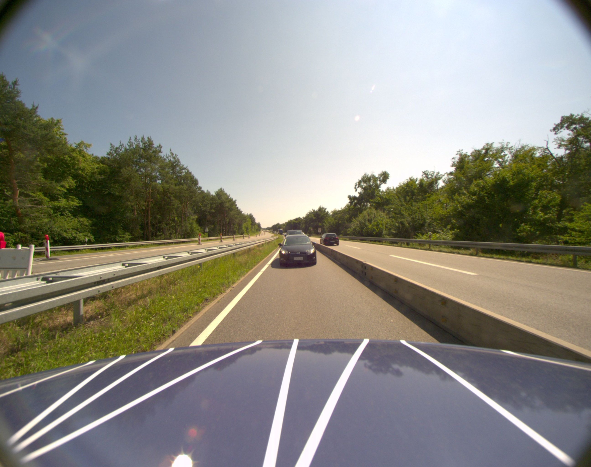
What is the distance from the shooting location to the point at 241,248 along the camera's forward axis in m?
11.1

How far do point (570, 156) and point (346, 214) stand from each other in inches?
2362

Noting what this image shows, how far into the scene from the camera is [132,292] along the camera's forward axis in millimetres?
3636

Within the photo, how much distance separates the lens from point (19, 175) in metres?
19.0

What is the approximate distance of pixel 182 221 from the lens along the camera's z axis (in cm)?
4099

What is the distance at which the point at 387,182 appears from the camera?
5561 cm

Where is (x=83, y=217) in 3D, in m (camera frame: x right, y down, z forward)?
(-26.58, -2.22, 25.88)

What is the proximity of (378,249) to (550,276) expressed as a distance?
1188 cm

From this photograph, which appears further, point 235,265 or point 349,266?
point 235,265

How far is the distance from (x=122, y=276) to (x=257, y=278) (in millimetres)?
4291

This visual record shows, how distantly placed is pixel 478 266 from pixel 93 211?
38490mm

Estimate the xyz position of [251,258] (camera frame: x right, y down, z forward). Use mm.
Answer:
(-2456, 1224, 11285)

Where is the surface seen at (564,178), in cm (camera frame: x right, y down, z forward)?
(2151, -456, 1664)

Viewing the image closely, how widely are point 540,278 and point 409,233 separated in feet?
62.8

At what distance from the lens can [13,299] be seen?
266 centimetres

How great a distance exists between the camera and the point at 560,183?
19843 millimetres

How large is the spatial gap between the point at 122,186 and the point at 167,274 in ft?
101

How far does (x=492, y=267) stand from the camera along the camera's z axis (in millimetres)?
8721

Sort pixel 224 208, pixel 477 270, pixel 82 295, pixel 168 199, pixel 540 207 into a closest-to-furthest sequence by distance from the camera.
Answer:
pixel 82 295, pixel 477 270, pixel 540 207, pixel 168 199, pixel 224 208

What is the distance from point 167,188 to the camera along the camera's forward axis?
32496 mm

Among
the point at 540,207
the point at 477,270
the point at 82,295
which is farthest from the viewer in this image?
the point at 540,207

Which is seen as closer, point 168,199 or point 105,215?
point 105,215

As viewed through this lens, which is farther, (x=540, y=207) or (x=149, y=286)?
(x=540, y=207)
